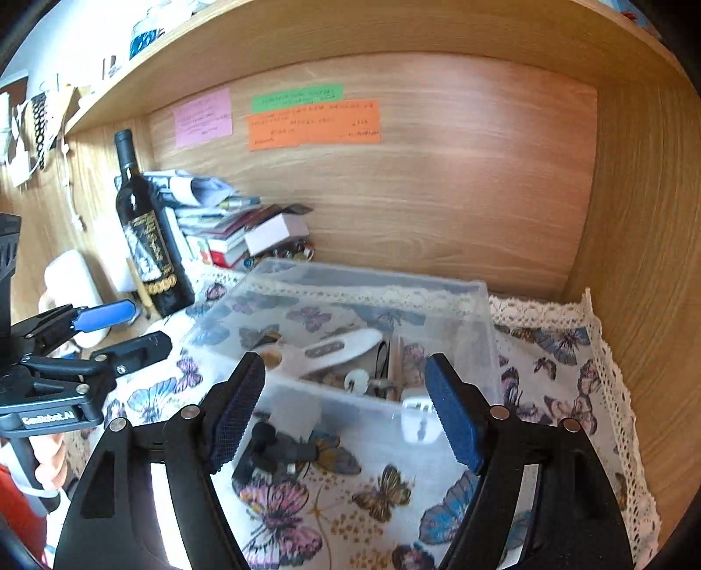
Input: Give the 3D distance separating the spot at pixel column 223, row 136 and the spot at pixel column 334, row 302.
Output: 33.2 centimeters
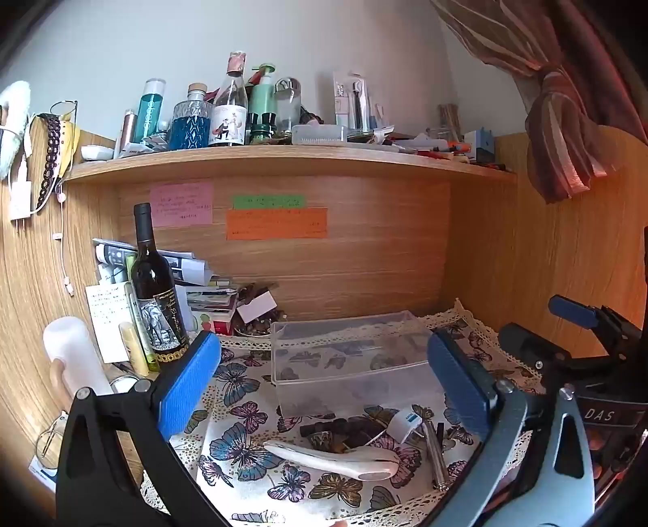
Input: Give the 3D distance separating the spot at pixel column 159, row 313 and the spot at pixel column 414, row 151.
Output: 42.4 centimeters
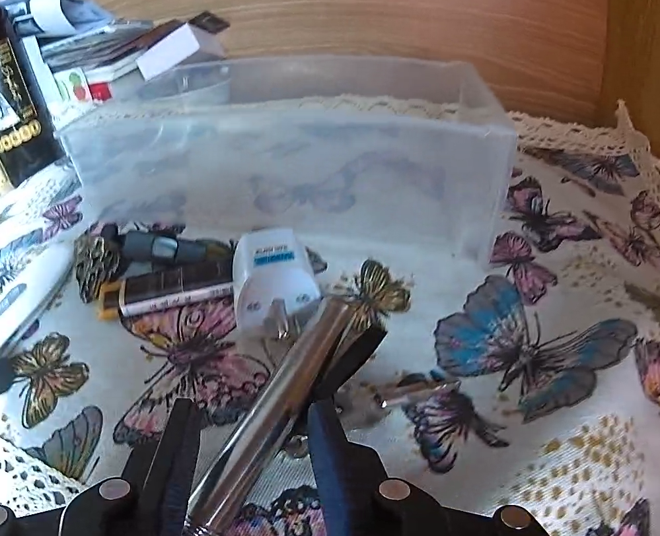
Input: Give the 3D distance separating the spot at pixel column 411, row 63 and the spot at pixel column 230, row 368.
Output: 25.9 centimeters
